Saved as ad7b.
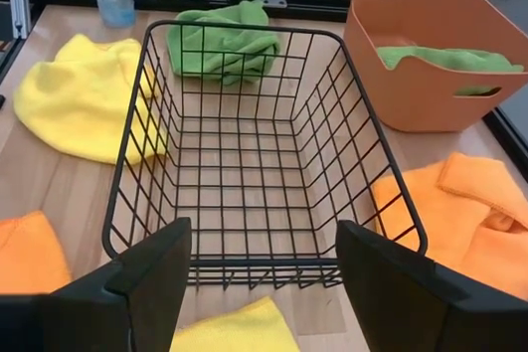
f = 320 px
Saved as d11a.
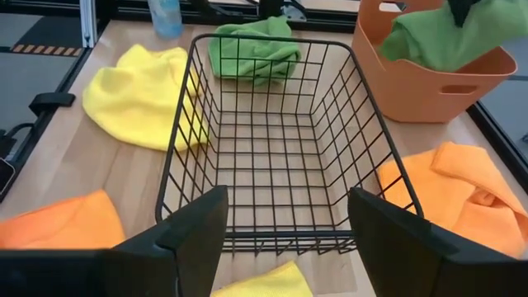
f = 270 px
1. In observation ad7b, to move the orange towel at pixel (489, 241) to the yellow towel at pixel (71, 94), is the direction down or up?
up
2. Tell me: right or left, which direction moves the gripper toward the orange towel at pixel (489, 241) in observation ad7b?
right
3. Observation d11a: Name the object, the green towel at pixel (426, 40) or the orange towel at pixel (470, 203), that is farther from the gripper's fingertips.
the green towel
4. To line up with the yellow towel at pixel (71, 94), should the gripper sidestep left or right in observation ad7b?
left
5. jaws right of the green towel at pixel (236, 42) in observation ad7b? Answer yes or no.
yes
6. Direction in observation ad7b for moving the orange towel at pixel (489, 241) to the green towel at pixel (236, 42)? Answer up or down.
up
